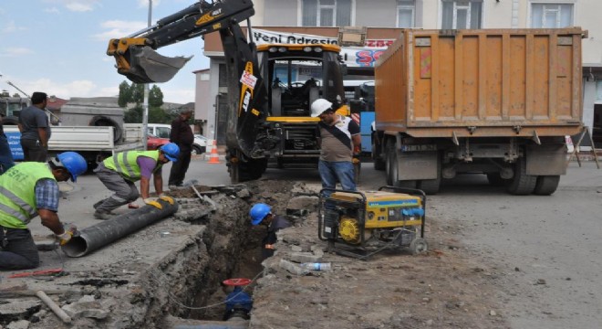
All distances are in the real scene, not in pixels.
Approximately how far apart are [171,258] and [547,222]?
214 inches

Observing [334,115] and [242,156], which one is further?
[242,156]

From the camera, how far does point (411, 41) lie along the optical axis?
10.3 meters

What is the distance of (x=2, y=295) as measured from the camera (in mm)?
4387

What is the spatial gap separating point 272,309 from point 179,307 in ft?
5.49

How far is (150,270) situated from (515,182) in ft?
26.0

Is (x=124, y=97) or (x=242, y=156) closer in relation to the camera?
(x=242, y=156)

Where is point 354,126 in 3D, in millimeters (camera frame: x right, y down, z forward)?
(725, -514, 8008)

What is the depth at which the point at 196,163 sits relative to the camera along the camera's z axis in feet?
66.1

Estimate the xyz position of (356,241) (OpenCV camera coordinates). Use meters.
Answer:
(0.54, 0.76, 5.78)

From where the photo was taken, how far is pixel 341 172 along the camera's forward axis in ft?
25.3

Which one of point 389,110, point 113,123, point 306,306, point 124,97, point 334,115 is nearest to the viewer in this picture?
point 306,306

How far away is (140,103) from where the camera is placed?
54938 millimetres

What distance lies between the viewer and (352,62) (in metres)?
21.9

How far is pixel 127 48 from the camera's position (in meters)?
9.02

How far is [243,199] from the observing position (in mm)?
10266

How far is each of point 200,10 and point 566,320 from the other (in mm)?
8141

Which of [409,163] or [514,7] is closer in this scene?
[409,163]

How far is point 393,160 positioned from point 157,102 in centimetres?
5239

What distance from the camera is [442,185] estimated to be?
1273cm

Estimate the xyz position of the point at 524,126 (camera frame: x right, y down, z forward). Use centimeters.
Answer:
(392, -66, 1036)

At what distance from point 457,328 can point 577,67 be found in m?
7.89

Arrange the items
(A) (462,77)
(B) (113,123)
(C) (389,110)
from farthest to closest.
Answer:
(B) (113,123), (C) (389,110), (A) (462,77)
